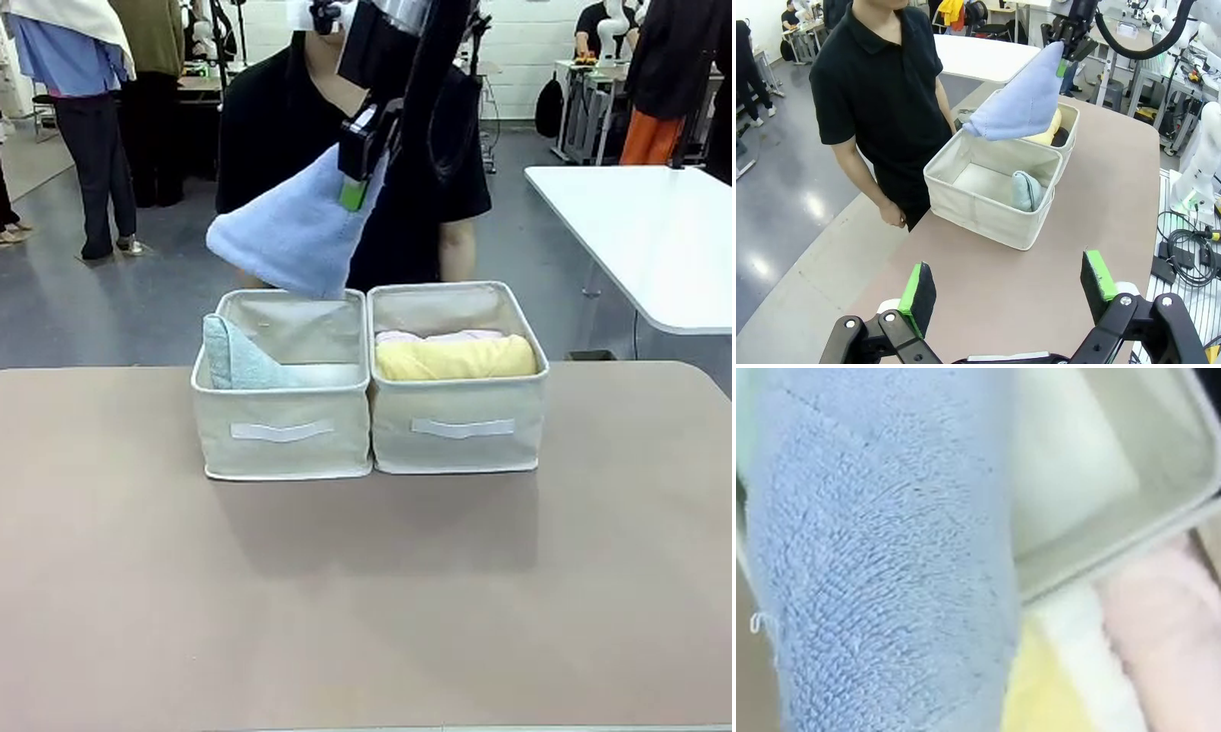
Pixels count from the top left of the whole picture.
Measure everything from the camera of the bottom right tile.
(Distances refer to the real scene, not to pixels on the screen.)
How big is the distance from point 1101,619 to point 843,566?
1.157ft

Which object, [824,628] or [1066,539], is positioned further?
[1066,539]

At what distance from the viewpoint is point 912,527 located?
0.11m

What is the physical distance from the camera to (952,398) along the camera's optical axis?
0.423ft

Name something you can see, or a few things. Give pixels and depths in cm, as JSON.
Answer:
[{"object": "pink towel", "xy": [1183, 670], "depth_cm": 43.8}]

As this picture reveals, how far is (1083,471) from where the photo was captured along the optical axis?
19.81 inches

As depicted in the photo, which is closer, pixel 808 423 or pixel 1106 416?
pixel 808 423

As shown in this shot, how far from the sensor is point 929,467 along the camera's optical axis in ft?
0.39

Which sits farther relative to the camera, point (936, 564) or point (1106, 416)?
point (1106, 416)

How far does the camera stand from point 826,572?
0.351 ft

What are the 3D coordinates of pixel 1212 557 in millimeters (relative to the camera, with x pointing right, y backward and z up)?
(161, -437, -5)

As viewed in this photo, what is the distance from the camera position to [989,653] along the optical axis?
0.348 ft

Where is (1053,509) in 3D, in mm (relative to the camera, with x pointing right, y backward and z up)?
(57, -501, 30)

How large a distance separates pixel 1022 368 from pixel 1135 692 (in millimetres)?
252

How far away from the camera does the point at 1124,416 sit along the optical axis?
1.542ft

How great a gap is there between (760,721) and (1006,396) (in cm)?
41.2

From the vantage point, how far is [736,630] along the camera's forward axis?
18.85 inches
